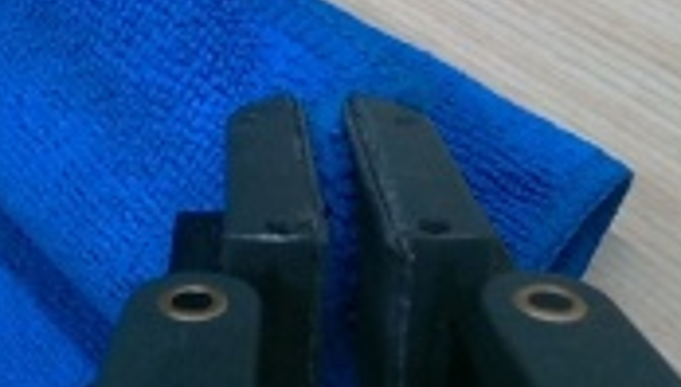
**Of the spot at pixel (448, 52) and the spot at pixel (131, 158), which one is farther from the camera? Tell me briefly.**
I think the spot at pixel (448, 52).

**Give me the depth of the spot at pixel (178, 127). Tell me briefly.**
12.1 cm.

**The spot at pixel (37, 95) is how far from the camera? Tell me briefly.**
Roughly 14.2 cm.

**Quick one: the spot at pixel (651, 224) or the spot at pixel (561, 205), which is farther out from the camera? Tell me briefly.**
The spot at pixel (651, 224), by depth.

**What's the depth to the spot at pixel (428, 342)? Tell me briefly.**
It's roughly 7.8 cm from the lens.

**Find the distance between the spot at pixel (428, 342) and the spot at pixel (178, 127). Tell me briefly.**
They're about 5.8 cm apart.

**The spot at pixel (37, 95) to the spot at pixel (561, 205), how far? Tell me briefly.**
About 8.7 cm apart.

